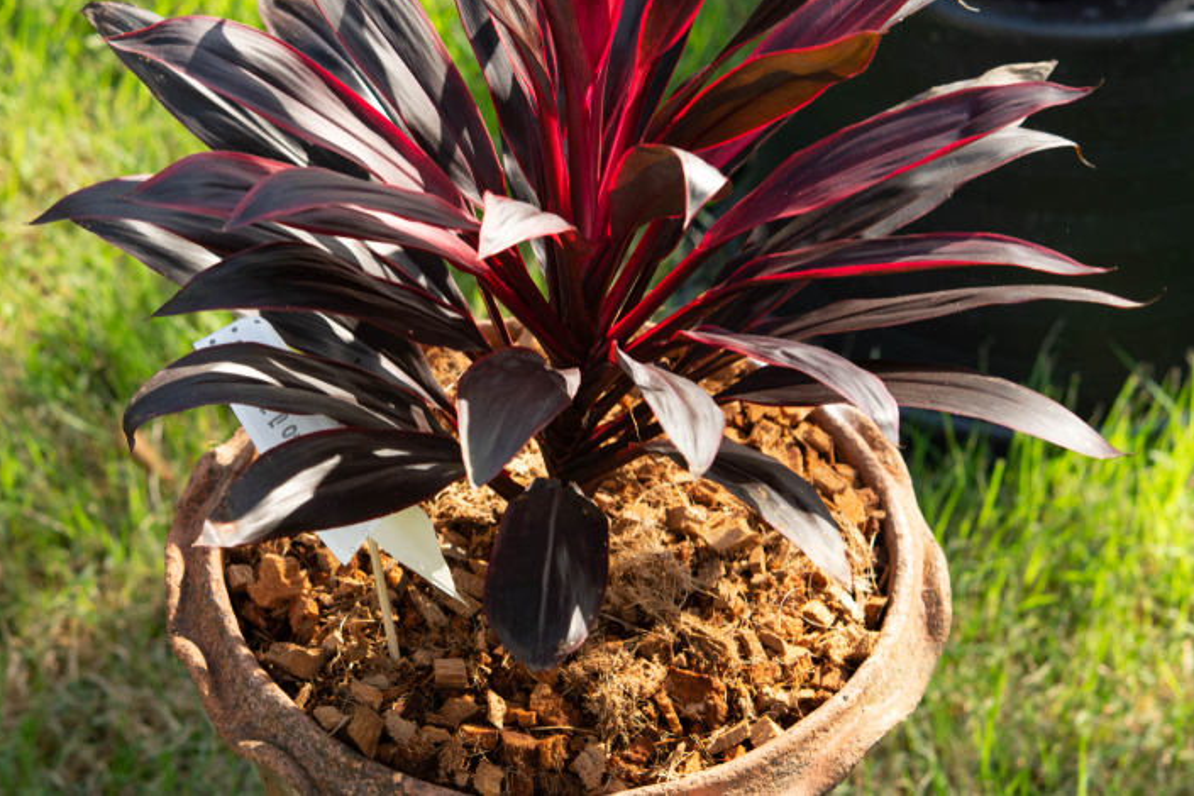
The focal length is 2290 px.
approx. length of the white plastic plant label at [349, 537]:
14.0 cm
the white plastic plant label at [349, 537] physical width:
4.2 cm
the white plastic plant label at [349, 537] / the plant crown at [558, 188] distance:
15.8 cm
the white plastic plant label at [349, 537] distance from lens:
87.8 cm
